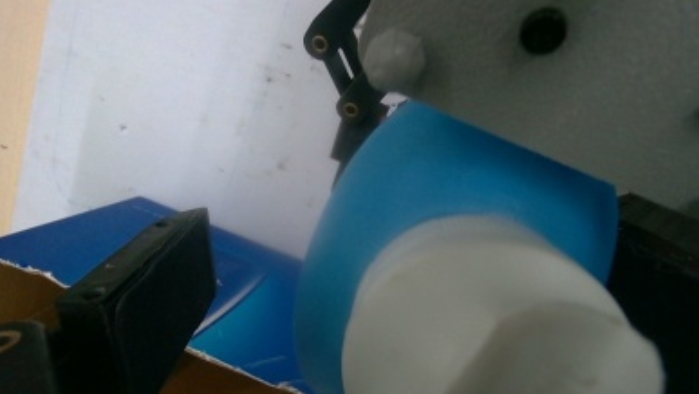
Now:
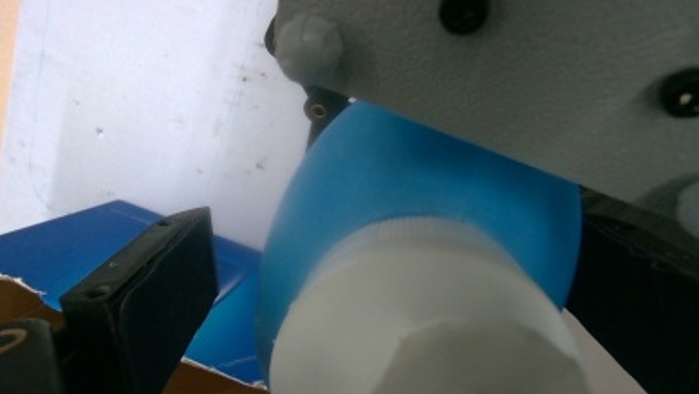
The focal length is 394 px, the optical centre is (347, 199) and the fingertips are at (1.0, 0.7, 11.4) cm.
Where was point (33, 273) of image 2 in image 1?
[61, 268]
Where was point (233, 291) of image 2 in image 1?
[255, 291]
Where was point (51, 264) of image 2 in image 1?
[76, 259]
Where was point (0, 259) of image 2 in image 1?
[29, 253]
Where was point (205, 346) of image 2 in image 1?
[228, 345]
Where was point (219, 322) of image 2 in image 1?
[242, 322]
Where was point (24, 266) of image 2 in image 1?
[51, 260]
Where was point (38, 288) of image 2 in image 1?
[66, 282]
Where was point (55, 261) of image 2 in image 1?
[81, 256]
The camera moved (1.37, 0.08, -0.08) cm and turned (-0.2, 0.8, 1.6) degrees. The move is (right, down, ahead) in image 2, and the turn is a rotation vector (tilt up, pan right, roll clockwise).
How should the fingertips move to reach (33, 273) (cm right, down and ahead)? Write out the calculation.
Same point in image 1: (61, 268)
Lens distortion: small
Without the rotation = (61, 268) rotated by (0.2, -0.8, -1.6) degrees = (55, 275)
Shift in x = 55 − 33 = 22 px
Pixels from centre = 55 − 347 = -292 px
Depth = (focal length × move right − pixels from centre × move ahead) ÷ shift = (394 × 1.37 − (-292) × (-0.08)) ÷ 22 = (539.78 − 23.36) ÷ 22 = 516.42 ÷ 22 = 23.5 cm
Right of the camera ≈ -19.0 cm
Down from the camera ≈ 4.5 cm
From the fingertips = (right, down, depth) − fingertips = (-19.0, 4.5, 23.5) − (1.0, 0.7, 11.4) = (-20.0, 3.8, 12.1) cm
Between the fingers? no
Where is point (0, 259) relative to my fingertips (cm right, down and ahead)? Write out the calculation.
Same point in image 1: (29, 253)
Lens distortion: small
Without the rotation = (29, 253) rotated by (0.2, -0.8, -1.6) degrees = (22, 261)
Shift in x = 22 − 0 = 22 px
Pixels from centre = 22 − 347 = -325 px
Depth = (focal length × move right − pixels from centre × move ahead) ÷ shift = (394 × 1.37 − (-325) × (-0.08)) ÷ 22 = (539.78 − 26) ÷ 22 = 513.78 ÷ 22 = 23.4 cm
Right of the camera ≈ -20.8 cm
Down from the camera ≈ 3.6 cm
From the fingertips = (right, down, depth) − fingertips = (-20.8, 3.6, 23.4) − (1.0, 0.7, 11.4) = (-21.8, 2.9, 12.0) cm
Between the fingers? no
